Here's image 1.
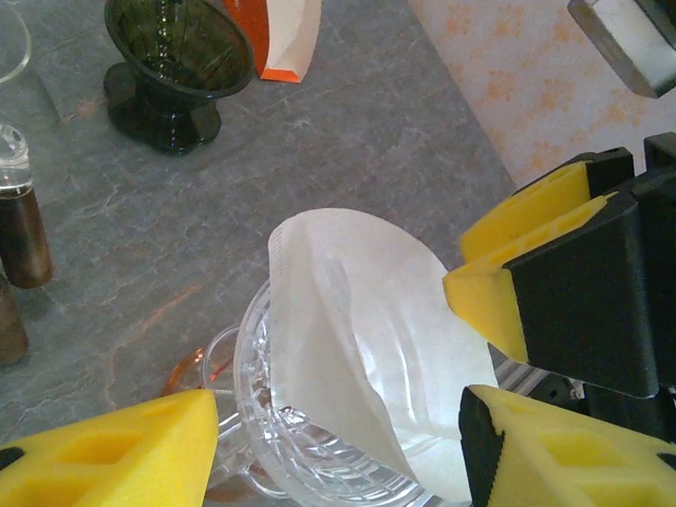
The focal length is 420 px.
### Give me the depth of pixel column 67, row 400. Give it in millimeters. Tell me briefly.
It's about 249 mm away.

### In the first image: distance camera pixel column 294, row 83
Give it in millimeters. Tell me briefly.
About 470 mm.

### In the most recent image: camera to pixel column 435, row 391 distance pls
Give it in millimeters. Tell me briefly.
166 mm or so.

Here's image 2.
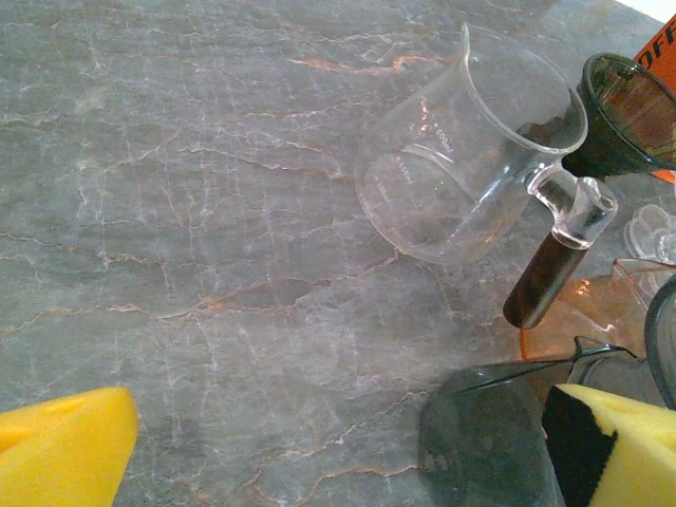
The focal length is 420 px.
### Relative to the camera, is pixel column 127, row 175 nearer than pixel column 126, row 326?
nope

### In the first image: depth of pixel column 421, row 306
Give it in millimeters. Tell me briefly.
Estimated at 175 mm.

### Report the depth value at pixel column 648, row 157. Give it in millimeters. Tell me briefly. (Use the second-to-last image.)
154 mm.

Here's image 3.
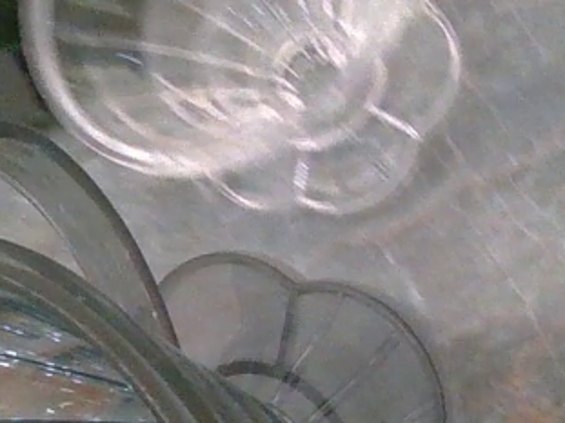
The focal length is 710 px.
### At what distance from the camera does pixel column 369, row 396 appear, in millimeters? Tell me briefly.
It's 218 mm away.

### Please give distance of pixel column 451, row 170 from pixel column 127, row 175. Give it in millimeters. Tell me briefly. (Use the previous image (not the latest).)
That's roughly 183 mm.

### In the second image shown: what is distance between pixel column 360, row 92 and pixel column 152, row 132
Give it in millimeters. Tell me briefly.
Roughly 161 mm.

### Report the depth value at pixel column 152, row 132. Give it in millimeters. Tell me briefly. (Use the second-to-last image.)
Somewhere near 250 mm.

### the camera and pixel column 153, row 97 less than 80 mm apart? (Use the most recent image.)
nope

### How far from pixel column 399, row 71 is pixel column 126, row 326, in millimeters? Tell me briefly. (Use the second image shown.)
Roughly 291 mm in a straight line.

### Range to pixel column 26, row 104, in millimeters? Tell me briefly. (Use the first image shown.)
305 mm.

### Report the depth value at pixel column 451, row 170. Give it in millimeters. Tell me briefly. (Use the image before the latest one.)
Its depth is about 232 mm.

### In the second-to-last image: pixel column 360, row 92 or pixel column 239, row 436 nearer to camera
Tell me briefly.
Going with pixel column 239, row 436.

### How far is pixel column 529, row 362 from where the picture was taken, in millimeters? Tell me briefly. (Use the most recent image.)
Roughly 204 mm.

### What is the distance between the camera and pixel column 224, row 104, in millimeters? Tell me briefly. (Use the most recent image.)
Approximately 265 mm.

